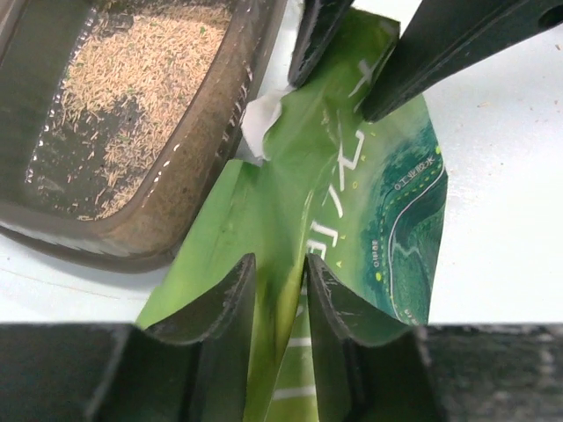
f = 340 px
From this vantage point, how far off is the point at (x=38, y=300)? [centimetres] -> The distance between the lens and the point at (x=38, y=300) is 35.5cm.
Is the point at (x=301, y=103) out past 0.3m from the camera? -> No
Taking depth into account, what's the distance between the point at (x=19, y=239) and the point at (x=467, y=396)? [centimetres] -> Measured in 3D, the distance from the point at (x=19, y=239) to the point at (x=467, y=396) is 35.5cm.
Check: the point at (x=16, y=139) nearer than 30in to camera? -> Yes
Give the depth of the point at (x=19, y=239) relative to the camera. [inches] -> The depth of the point at (x=19, y=239) is 11.4in.
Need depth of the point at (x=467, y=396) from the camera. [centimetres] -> The point at (x=467, y=396) sits 3.0cm from the camera.
